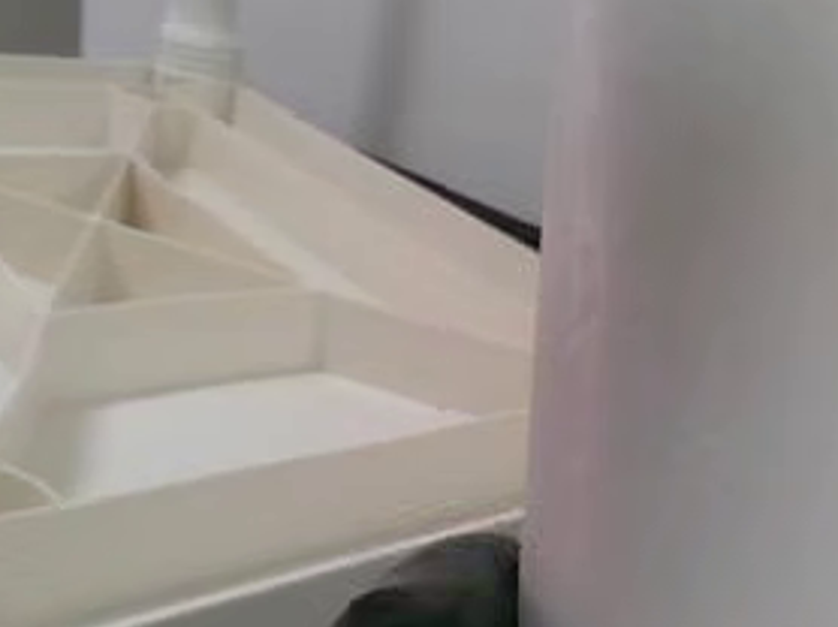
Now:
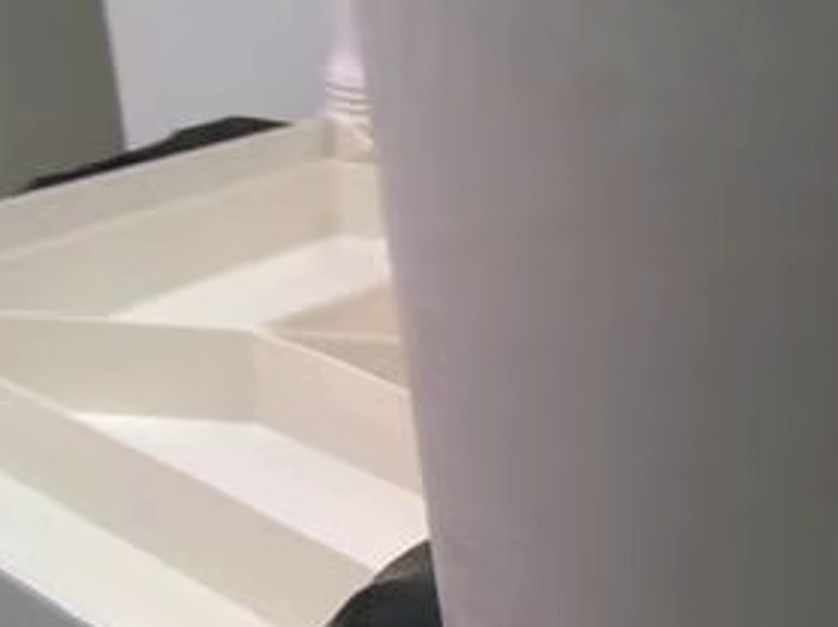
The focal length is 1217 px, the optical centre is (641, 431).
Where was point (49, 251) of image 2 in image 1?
out of view
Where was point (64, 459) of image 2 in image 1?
out of view
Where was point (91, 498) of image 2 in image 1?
out of view
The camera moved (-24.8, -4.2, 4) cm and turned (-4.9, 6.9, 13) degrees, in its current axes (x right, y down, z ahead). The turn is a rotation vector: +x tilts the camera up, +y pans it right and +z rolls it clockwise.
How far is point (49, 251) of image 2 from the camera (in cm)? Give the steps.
Match in image 1: out of view, so can't triangulate
Depth by eye ~ 44.7 cm
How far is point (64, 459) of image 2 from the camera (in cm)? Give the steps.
Match in image 1: out of view, so can't triangulate
Depth by eye ~ 33.3 cm
